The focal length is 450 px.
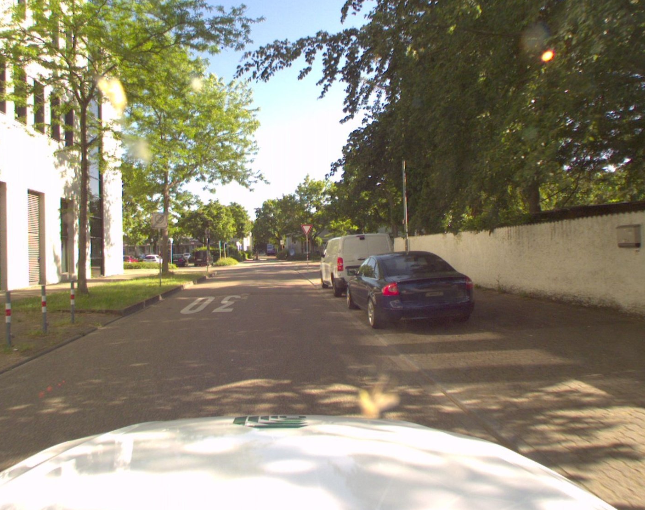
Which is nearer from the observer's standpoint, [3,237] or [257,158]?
[3,237]

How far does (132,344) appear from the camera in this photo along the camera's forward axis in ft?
23.8

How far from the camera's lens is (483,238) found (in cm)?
1403

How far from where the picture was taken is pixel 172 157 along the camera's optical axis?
22123mm

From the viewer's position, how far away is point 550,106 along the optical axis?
16.7 feet

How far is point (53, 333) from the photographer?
26.5ft

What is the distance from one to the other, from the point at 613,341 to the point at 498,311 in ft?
10.0

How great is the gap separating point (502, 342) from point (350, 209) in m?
30.0

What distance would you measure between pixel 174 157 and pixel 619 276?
76.5ft

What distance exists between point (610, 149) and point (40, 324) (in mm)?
13962

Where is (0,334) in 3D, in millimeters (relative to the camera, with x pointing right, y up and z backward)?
(-6143, -1491, -7766)

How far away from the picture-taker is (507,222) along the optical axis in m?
13.1

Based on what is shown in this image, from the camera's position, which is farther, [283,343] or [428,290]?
[428,290]

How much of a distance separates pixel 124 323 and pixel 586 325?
895cm

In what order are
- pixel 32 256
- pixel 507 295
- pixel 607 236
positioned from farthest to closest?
1. pixel 32 256
2. pixel 507 295
3. pixel 607 236

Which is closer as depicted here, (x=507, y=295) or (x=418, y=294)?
(x=418, y=294)

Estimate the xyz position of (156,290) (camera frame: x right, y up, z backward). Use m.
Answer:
(-5.92, -1.23, -15.15)

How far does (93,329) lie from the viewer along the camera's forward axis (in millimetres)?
8819

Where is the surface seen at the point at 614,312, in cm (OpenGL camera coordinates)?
(524, -102, -899)

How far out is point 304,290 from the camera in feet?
55.1

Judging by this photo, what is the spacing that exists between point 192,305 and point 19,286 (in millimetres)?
9687

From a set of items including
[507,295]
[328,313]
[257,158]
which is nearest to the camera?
[328,313]

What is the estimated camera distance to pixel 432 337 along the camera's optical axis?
304 inches
